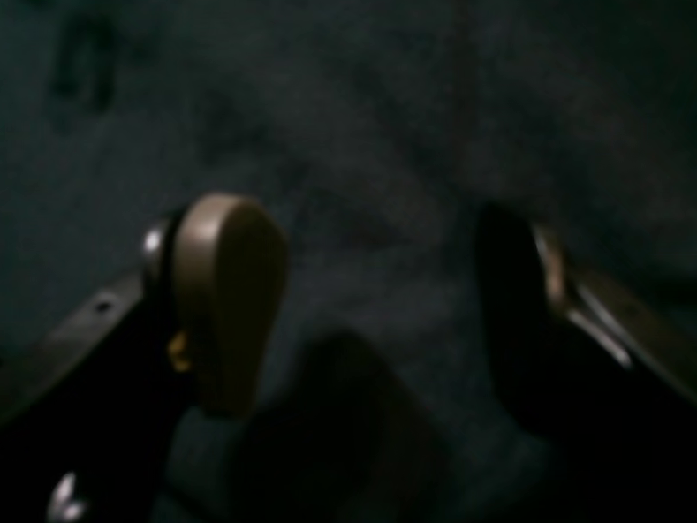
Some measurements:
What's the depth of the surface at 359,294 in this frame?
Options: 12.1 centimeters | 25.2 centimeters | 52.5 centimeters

12.1 centimeters

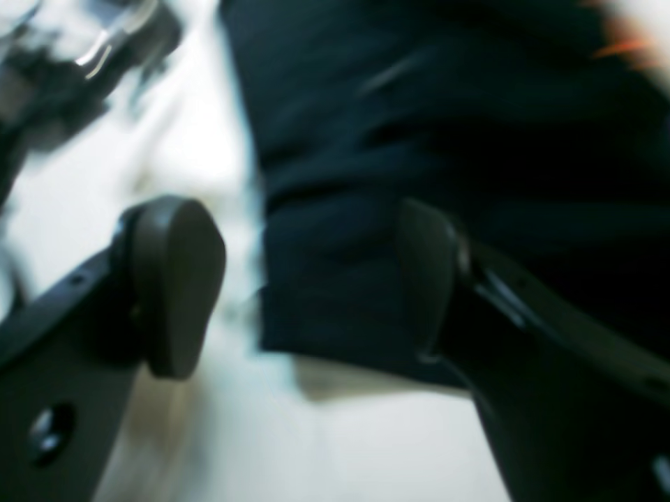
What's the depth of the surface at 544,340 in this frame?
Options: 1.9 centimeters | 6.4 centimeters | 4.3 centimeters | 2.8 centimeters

6.4 centimeters

